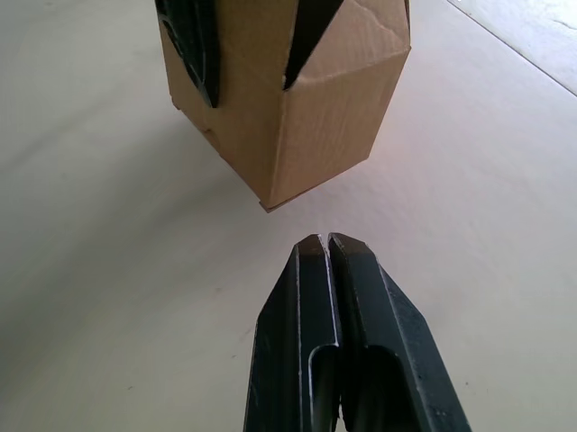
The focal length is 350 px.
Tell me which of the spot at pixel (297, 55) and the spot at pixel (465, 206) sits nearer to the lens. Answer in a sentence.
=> Between the spot at pixel (297, 55) and the spot at pixel (465, 206), the one that comes first in depth is the spot at pixel (297, 55).
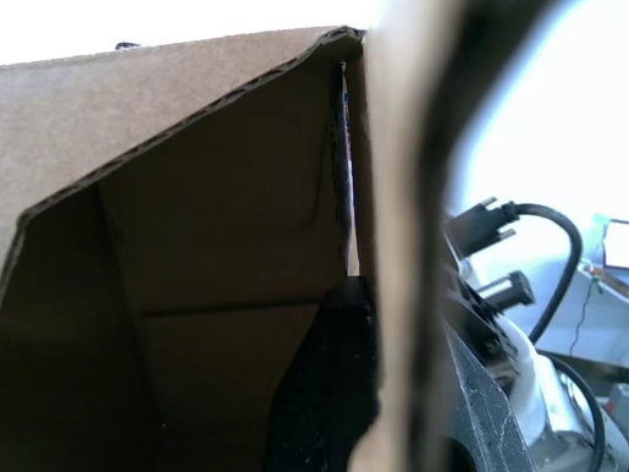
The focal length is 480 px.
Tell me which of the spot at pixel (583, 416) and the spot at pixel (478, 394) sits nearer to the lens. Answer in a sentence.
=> Between the spot at pixel (583, 416) and the spot at pixel (478, 394), the one that comes first in depth is the spot at pixel (478, 394).
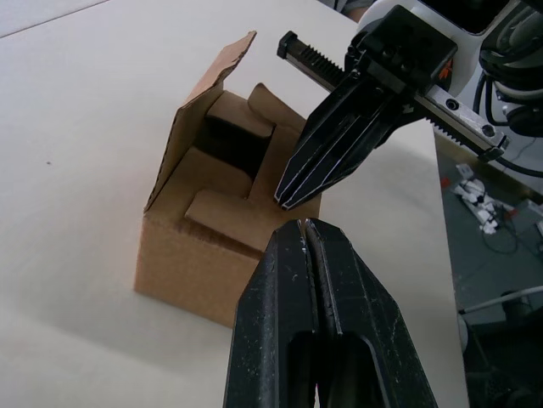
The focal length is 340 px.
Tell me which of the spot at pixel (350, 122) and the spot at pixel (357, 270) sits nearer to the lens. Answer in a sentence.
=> Between the spot at pixel (350, 122) and the spot at pixel (357, 270), the one that comes first in depth is the spot at pixel (357, 270).
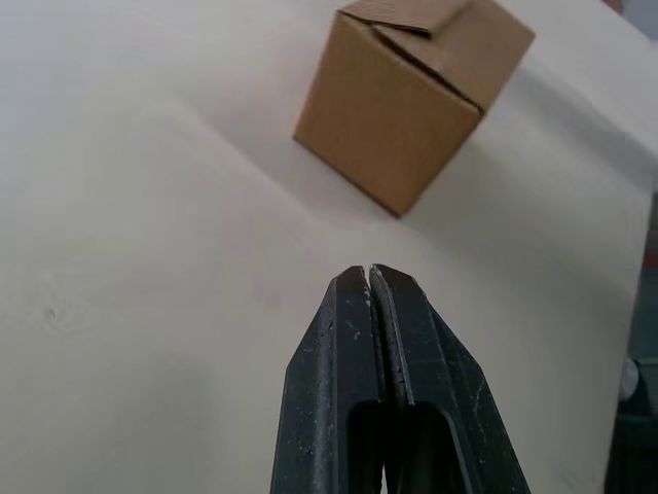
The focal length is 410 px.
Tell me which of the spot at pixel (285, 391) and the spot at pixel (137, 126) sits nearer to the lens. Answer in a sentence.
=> Between the spot at pixel (285, 391) and the spot at pixel (137, 126), the one that comes first in depth is the spot at pixel (285, 391).
